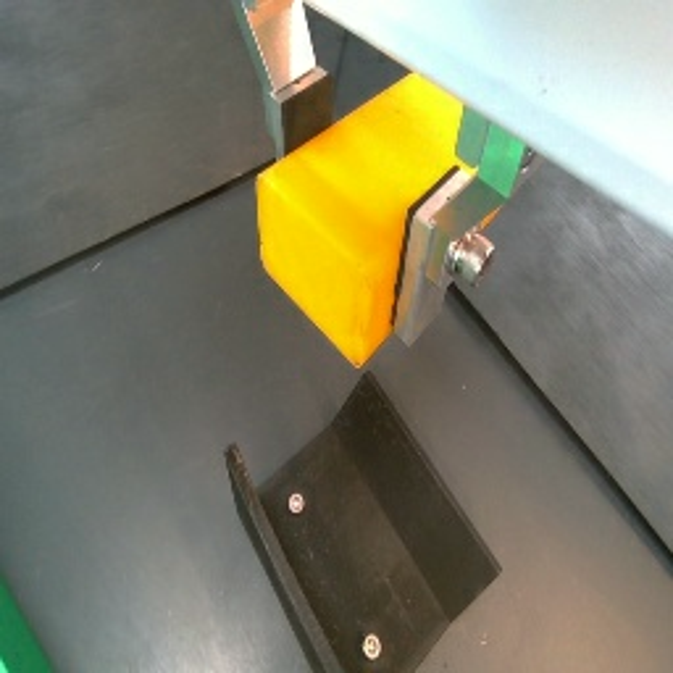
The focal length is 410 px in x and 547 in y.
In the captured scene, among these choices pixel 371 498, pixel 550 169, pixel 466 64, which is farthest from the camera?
pixel 550 169

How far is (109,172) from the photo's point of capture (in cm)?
33.7

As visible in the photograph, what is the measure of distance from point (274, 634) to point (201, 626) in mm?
43

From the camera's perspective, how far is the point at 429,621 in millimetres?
245

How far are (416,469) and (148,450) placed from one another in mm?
179

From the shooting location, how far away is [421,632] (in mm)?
242

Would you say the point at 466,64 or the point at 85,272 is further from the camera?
the point at 85,272

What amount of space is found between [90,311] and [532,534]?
1.147ft

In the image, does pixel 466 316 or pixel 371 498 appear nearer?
pixel 371 498

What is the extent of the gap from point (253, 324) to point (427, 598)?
19.3 centimetres

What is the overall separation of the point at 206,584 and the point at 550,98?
0.255m

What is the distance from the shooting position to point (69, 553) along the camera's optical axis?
9.72 inches

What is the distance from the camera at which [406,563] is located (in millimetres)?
258

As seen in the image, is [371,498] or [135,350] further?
[135,350]

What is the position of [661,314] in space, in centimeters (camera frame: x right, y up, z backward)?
(23.4, 1.3, -28.7)

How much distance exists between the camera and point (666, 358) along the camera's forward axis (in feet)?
0.932

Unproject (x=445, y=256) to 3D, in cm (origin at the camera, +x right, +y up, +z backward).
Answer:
(3.0, 1.6, -10.5)

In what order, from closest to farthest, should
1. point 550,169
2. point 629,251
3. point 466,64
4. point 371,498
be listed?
point 466,64 < point 371,498 < point 629,251 < point 550,169

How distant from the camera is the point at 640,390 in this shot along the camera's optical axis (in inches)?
11.42

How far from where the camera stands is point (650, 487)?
285mm

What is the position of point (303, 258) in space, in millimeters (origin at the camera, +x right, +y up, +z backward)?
(-8, 19, -127)

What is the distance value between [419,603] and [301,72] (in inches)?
8.95

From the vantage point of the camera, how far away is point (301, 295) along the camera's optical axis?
0.133 m
